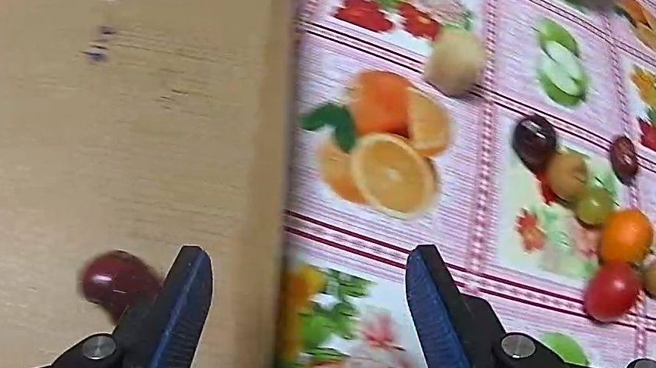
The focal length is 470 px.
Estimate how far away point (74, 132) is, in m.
0.200
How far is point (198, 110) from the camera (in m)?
0.222
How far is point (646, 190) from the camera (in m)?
0.261
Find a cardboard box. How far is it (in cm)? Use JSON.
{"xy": [88, 71], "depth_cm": 22.0}
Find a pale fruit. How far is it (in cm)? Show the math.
Location: (454, 63)
Edge pixels: (443, 92), (469, 31)
Size in pixels = sqrt((469 - 443)^2 + (92 - 31)^2) = 66 px
Actual size: about 3.8 cm
Depth = focal length * actual size / size in pixels = 470 * 3.8 / 66 = 27.1 cm
